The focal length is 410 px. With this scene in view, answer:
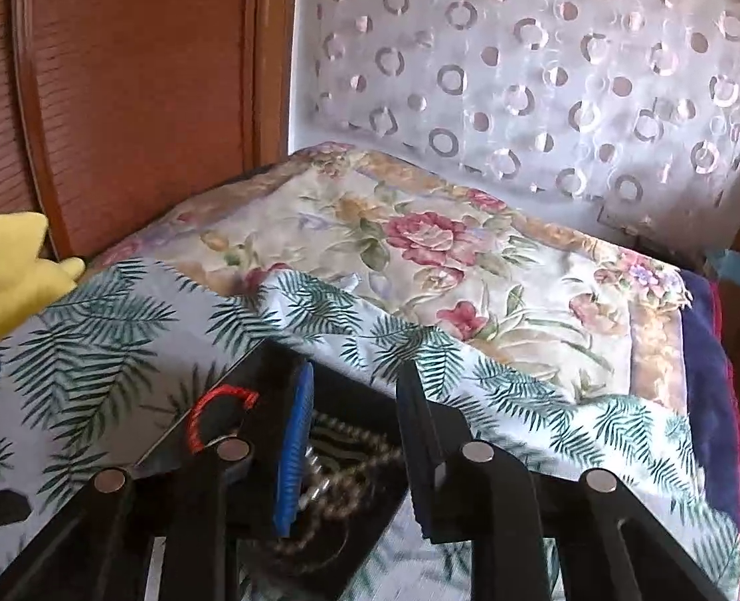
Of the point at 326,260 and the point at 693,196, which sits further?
the point at 693,196

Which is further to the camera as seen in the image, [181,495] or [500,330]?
[500,330]

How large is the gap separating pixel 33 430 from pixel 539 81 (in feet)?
6.476

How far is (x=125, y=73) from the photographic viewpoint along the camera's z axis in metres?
0.715

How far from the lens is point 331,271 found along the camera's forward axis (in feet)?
2.889

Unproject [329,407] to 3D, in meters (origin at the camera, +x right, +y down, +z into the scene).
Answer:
(-0.026, 0.070, 0.262)

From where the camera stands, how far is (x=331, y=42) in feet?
5.992

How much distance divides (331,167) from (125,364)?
1.052 meters

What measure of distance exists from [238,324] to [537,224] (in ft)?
3.519

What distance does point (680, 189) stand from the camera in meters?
1.441

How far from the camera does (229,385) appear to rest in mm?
238

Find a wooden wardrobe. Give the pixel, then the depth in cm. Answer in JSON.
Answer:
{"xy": [58, 55], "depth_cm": 53.4}

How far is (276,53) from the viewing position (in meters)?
1.803

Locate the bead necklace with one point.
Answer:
[338,479]

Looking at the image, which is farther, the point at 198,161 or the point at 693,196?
the point at 693,196

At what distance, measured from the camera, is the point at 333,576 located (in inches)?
6.51

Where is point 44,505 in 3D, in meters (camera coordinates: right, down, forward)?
(-0.222, 0.148, 0.189)

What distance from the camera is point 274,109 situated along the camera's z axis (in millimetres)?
1991

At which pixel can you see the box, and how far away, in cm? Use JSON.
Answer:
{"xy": [358, 556], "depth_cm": 17.0}

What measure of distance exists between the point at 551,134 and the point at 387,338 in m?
1.473
